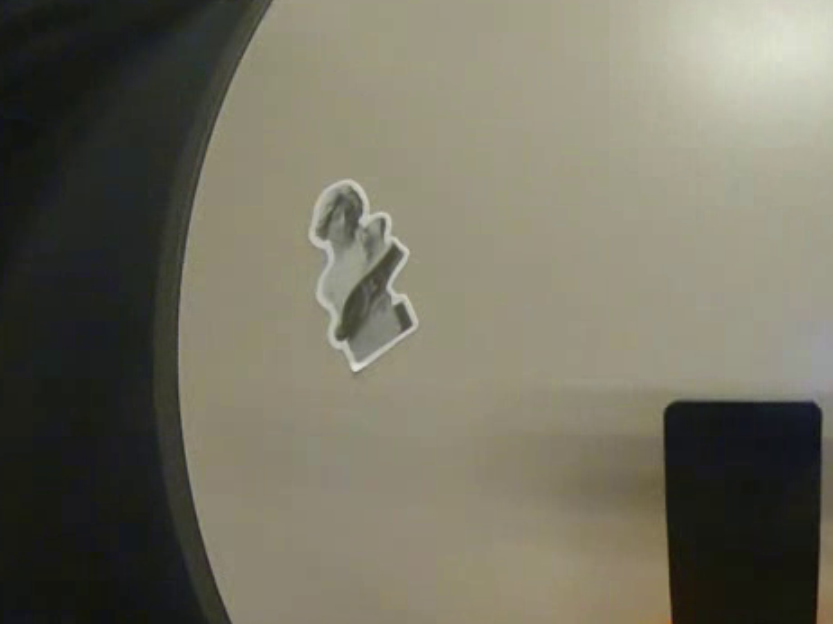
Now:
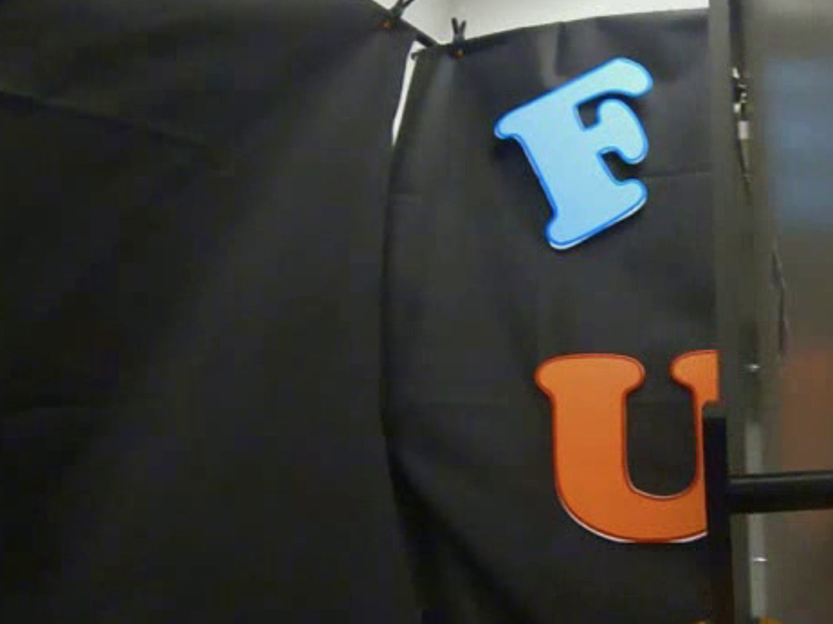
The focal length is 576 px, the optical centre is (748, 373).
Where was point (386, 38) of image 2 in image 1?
[224, 4]
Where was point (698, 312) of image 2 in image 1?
hidden
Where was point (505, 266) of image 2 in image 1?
hidden
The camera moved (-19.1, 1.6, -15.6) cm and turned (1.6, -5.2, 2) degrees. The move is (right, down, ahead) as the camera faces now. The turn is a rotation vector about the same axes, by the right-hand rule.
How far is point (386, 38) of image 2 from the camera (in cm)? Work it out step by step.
In image 1: (224, 4)
Lens distortion: too large to triangulate
Estimated depth: about 62.0 cm
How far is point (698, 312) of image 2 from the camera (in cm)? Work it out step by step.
In image 1: hidden, so can't triangulate
Estimated depth: about 76.8 cm
